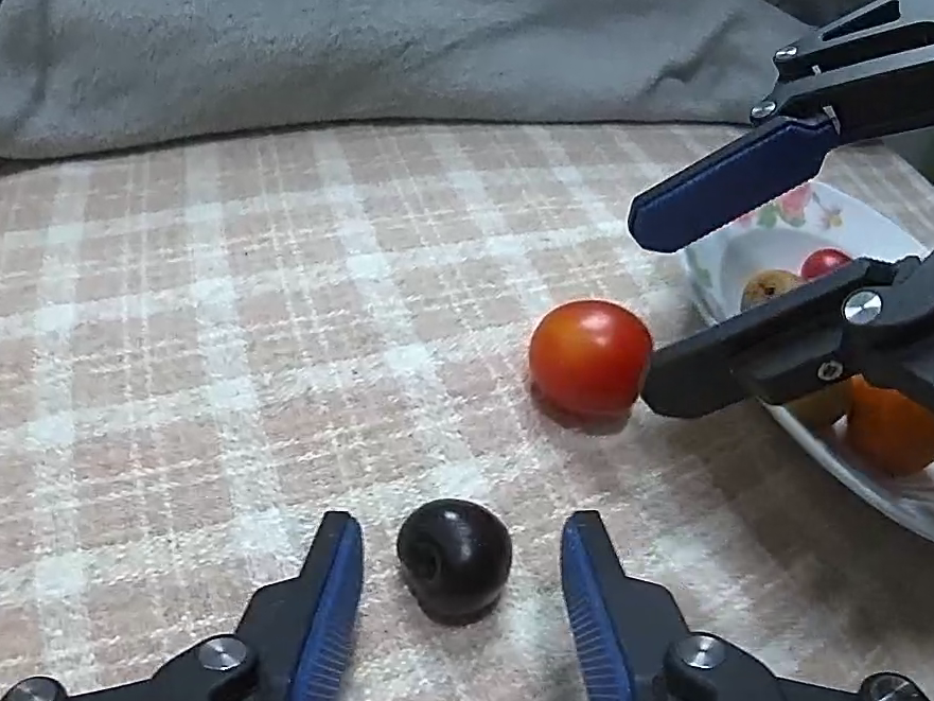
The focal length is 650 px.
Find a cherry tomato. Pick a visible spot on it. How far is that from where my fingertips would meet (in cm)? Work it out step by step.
Where the fingertips would meet: at (462, 531), depth ≈ 13.1 cm
Cherry tomato: at (589, 352), depth ≈ 16.1 cm
Forward = object depth - fingertip depth = 16.1 - 13.1 = 3.0 cm
Right of the fingertips ≈ 3.2 cm
Down from the fingertips ≈ -3.7 cm
Straight-line distance = sqrt(forward^2 + right^2 + down^2) = sqrt(3.0^2 + 3.2^2 + (-3.7)^2) = 5.7 cm
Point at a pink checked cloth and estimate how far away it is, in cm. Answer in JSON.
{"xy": [53, 409], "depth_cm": 14.0}
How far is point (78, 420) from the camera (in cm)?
14.0
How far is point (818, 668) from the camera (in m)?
0.135
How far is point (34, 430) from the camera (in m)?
0.135
